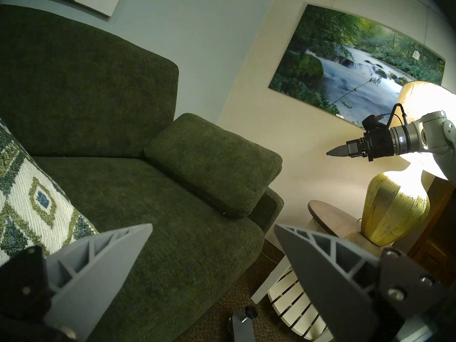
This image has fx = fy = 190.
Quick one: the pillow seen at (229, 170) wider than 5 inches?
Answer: yes
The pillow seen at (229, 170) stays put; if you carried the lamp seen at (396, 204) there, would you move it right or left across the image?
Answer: left
